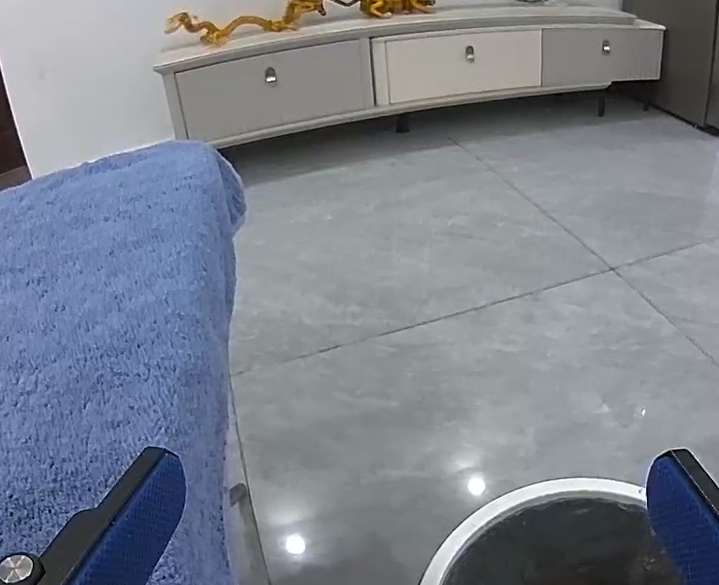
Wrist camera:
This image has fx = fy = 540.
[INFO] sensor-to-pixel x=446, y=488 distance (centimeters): 69.2
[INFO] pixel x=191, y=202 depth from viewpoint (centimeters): 39.8
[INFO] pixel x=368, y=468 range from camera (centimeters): 73.4
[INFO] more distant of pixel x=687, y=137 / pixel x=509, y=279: pixel x=687, y=137
